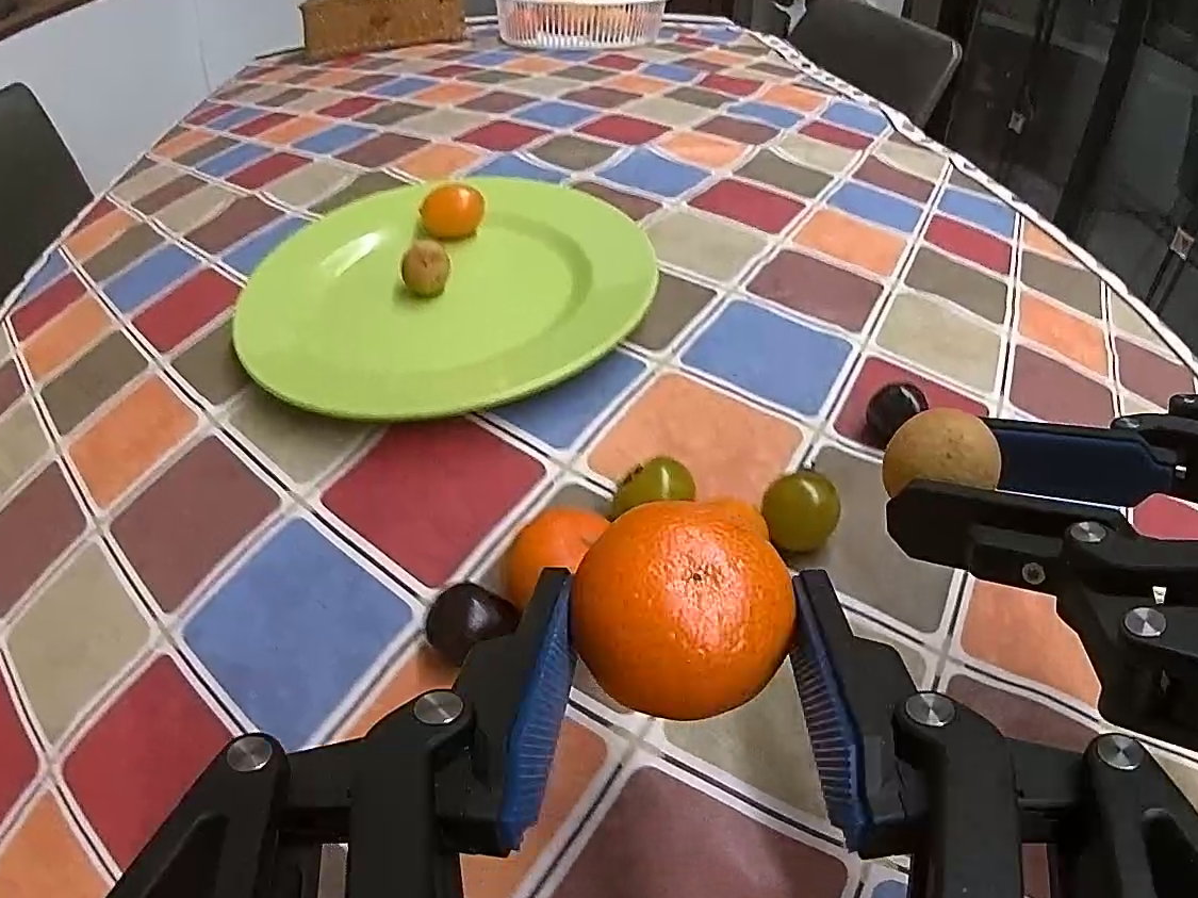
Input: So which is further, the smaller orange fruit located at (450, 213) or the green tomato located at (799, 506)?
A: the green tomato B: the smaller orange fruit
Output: B: the smaller orange fruit
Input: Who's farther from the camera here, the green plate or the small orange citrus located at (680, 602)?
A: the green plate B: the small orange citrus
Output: A: the green plate
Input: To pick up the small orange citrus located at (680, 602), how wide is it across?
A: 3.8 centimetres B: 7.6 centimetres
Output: A: 3.8 centimetres
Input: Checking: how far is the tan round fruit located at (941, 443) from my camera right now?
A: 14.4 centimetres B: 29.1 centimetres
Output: A: 14.4 centimetres
